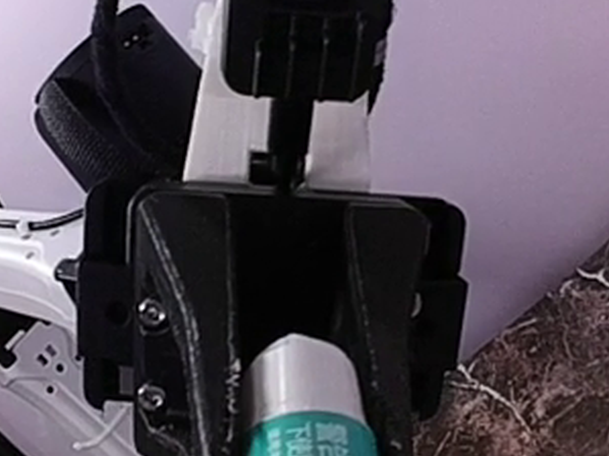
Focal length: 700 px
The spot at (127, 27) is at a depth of 23.6 cm.
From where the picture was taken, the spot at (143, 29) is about 24.0 cm away.
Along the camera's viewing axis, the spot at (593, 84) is 70.3 cm out.
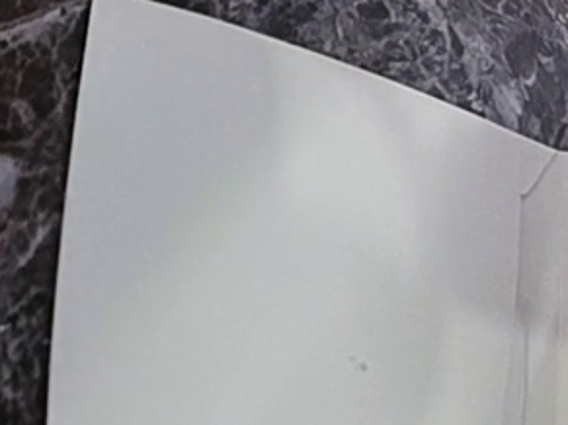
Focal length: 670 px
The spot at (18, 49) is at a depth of 8.8 cm.
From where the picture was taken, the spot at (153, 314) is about 9.0 cm away.
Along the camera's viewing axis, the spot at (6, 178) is 8.4 cm out.
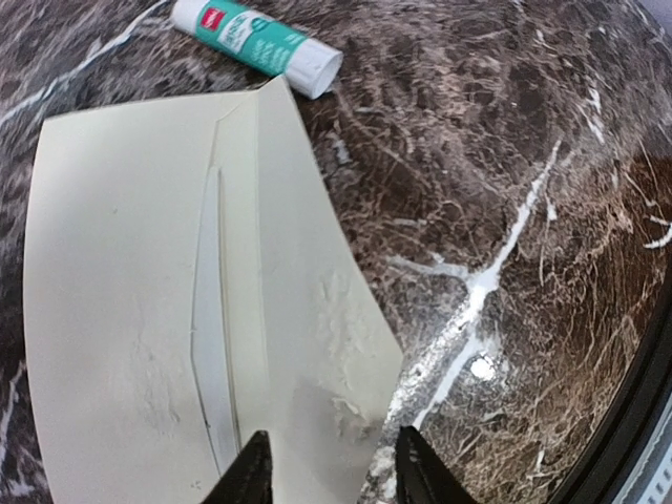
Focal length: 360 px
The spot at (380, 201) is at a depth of 14.5 cm.
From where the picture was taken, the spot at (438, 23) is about 16.7 cm away.
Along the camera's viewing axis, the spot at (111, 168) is 13.3 cm out.
